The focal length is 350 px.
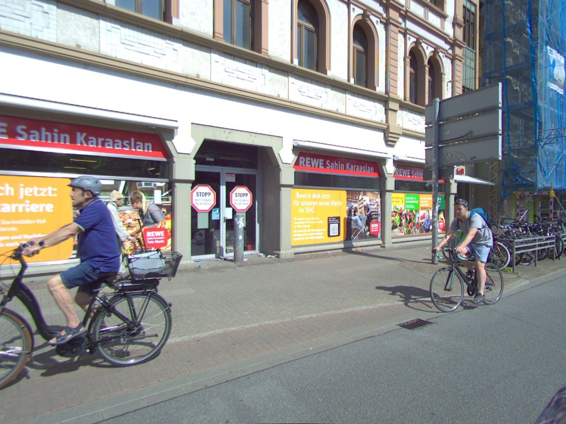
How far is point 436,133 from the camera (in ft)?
30.2

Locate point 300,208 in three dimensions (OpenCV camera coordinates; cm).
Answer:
(52, -9, 1038)

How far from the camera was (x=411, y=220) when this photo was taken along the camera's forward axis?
13737 millimetres

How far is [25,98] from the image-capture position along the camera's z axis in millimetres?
6302

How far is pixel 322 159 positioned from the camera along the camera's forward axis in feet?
35.5

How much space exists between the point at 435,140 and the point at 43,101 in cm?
880

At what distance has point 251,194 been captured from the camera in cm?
1017

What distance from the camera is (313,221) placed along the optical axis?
1068 cm

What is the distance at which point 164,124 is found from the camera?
7.50 metres

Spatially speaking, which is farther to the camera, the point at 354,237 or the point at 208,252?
the point at 354,237

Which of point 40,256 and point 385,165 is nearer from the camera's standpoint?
point 40,256

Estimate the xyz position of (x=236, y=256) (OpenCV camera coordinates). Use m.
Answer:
(-1.14, 1.07, 8.81)

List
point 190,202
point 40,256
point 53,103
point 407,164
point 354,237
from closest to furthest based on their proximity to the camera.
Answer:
point 40,256 < point 53,103 < point 190,202 < point 354,237 < point 407,164

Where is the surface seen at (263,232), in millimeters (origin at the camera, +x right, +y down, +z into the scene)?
(-576, 575, 10402)

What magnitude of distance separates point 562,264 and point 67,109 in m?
12.2

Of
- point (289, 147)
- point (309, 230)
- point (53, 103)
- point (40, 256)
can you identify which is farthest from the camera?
point (309, 230)

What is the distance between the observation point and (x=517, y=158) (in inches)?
768

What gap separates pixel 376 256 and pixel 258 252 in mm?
3458

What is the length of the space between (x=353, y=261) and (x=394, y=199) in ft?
15.4

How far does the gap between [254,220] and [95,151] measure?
4596 mm

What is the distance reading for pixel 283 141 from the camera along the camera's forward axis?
31.6ft

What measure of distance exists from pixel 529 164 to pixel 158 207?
18409 millimetres

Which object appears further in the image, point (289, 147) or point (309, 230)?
point (309, 230)
